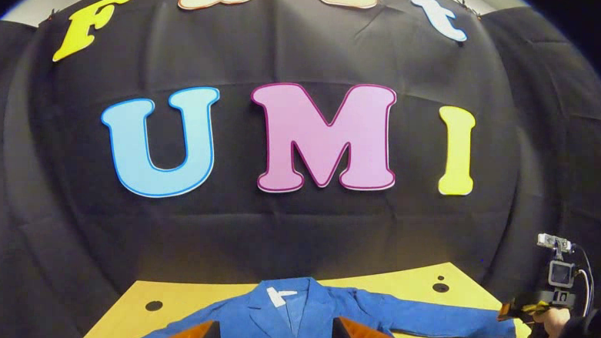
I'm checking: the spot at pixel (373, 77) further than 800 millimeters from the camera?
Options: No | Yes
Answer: No
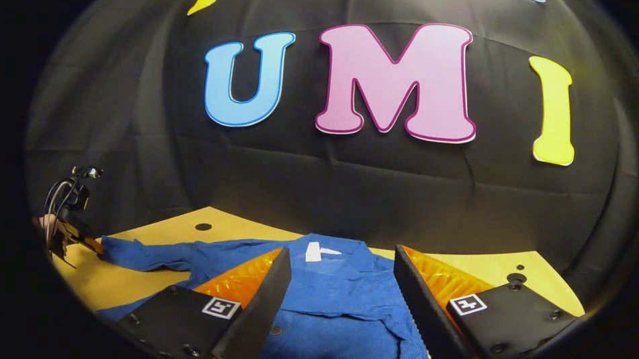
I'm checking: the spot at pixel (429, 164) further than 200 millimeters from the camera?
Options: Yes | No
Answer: Yes
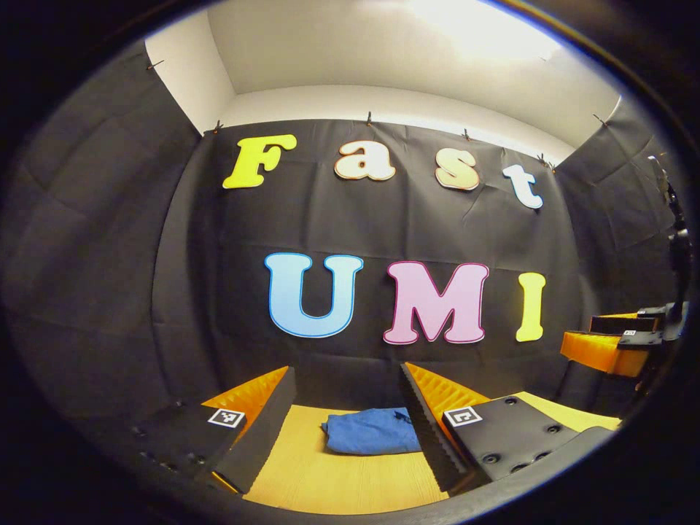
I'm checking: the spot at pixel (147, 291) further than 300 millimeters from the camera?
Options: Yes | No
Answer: Yes
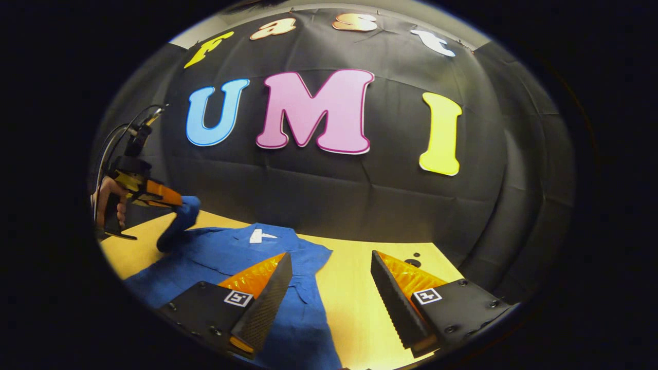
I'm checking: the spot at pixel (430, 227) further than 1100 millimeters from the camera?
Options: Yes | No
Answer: No
